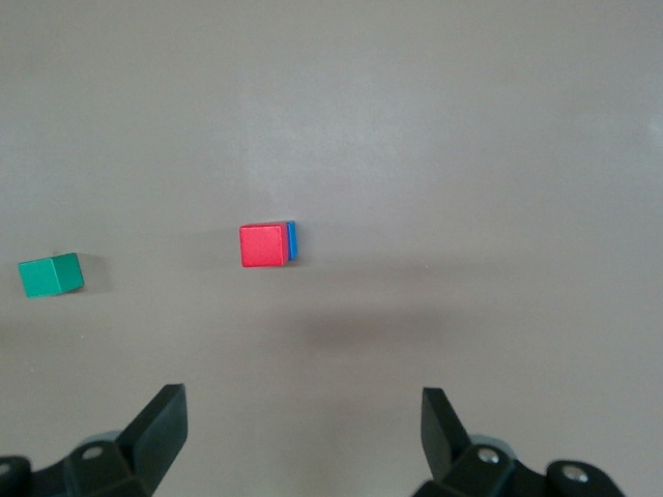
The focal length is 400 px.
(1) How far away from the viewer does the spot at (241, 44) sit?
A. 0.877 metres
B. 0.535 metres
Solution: B
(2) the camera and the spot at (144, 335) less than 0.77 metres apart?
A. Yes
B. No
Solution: A
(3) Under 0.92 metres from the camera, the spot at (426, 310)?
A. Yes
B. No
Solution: A
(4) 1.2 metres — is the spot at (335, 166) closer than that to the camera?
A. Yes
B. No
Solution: A
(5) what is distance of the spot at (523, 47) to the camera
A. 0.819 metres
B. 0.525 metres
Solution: B
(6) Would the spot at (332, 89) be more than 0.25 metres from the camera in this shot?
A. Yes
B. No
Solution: A
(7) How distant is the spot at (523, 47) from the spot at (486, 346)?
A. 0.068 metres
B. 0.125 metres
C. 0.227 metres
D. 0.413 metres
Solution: D
